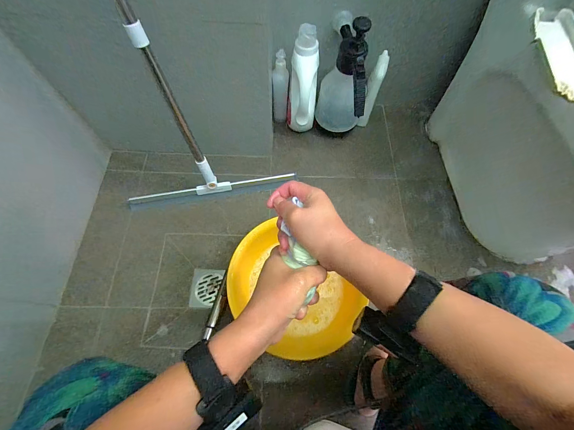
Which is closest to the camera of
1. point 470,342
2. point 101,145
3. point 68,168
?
point 470,342

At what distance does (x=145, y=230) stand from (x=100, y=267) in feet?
0.463

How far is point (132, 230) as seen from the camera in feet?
2.420

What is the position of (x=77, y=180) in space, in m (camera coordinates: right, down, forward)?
(-0.580, -0.096, 0.724)

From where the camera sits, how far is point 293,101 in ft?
2.560

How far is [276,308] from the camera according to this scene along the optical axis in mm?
279

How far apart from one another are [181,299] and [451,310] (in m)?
0.621

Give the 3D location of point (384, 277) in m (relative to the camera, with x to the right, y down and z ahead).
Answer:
(0.099, 0.063, 0.264)

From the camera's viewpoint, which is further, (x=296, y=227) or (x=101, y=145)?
(x=101, y=145)

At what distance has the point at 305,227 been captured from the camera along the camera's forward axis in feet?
0.966

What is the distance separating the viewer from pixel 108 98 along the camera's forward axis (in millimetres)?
746

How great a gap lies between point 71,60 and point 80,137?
186mm

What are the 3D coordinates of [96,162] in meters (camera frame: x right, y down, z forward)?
(-0.563, -0.157, 0.772)

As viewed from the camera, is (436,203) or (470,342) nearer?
(470,342)

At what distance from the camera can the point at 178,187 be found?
0.774 metres

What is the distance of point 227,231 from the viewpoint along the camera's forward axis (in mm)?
747

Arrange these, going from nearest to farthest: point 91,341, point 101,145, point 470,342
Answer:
point 470,342 < point 91,341 < point 101,145

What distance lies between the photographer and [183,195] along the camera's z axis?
2.522 feet

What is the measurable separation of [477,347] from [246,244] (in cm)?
46.8

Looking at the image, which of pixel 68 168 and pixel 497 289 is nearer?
pixel 497 289

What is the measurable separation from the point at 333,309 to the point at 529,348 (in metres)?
0.465

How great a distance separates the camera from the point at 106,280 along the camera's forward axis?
683 millimetres

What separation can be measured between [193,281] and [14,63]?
600mm
